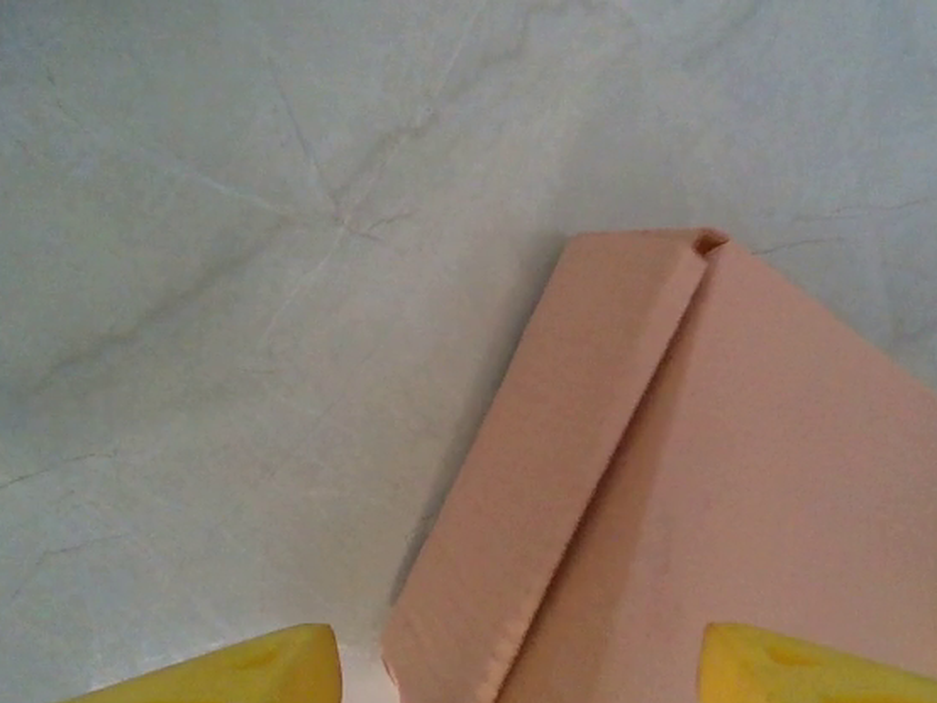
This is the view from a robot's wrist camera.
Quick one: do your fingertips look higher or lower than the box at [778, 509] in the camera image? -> lower
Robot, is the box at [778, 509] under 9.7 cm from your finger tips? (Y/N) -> Y
